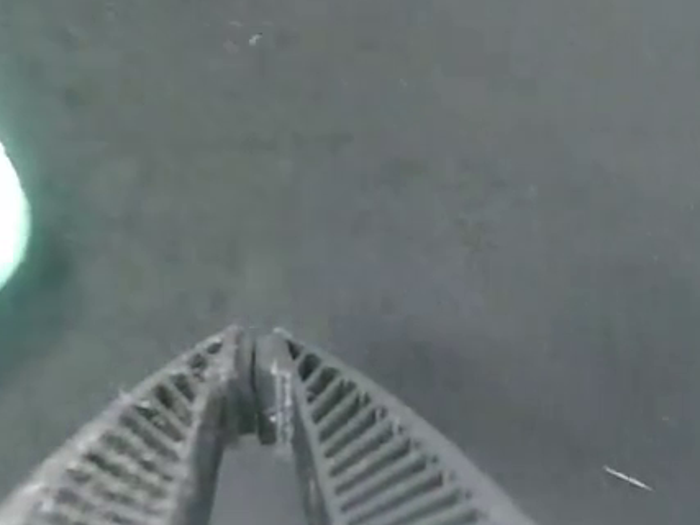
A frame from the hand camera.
Where along the depth axis is the surface at (646, 199), counting from the camera? No need to be exact. Reply in plain English.

It's about 0.21 metres away.

Where along the depth axis is the surface at (612, 412), counting from the camera? No need to be exact. Reply in plain English.

It's about 0.18 metres away.

Where along the depth axis is the surface at (200, 220), counting from the camera? No need to be exact. Reply in plain English.

It's about 0.18 metres away.

Where along the depth axis is the surface at (343, 453), counting from the camera? No need to be exact. Reply in plain English.

It's about 0.10 metres away.

Where along the depth axis is the surface at (597, 161), counting from the camera? No need to be exact. Reply in plain English.

It's about 0.21 metres away.

